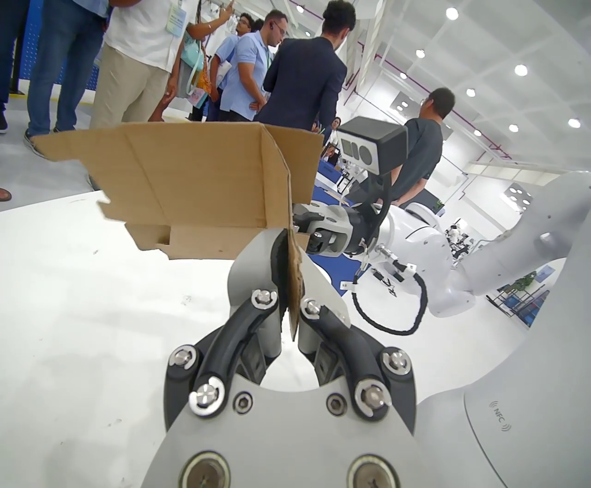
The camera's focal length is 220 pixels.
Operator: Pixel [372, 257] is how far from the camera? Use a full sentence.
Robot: From the lens, pixel [372, 257] is about 27.7 cm away.
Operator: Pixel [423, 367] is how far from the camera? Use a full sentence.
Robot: From the lens, pixel [423, 367] is about 216.8 cm away.
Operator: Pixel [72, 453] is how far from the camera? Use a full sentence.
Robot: From the lens, pixel [72, 453] is about 18.0 cm away.
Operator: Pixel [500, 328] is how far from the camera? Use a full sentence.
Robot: From the lens, pixel [500, 328] is about 425.8 cm away.
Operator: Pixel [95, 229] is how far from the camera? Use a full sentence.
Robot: From the lens, pixel [95, 229] is about 38.8 cm away.
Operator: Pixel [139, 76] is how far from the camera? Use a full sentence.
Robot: From the lens, pixel [139, 76] is about 116.3 cm away.
